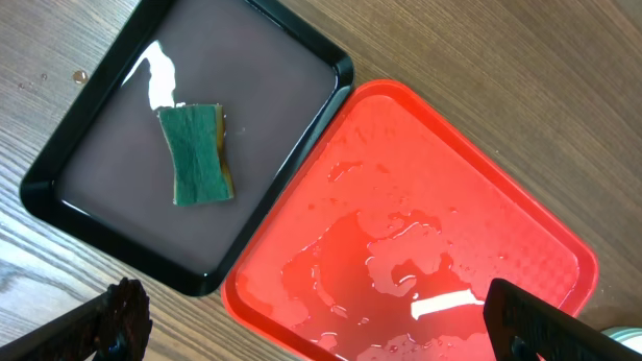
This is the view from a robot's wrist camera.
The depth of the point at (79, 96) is 0.278 meters.
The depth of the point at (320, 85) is 0.345 meters.
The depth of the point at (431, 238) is 0.393 meters.
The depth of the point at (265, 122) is 0.339 meters.
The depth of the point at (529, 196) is 0.400 meters.
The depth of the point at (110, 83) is 0.302 meters.
